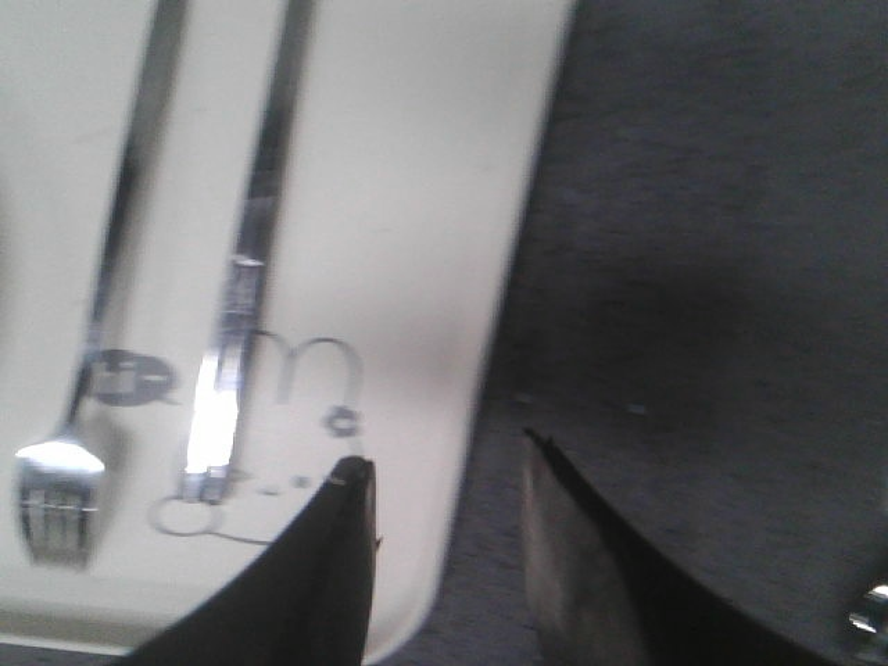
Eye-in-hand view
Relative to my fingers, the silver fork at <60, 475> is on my left.
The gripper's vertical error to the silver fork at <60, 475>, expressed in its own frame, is 5 cm down.
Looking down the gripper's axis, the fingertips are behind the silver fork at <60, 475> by 8 cm.
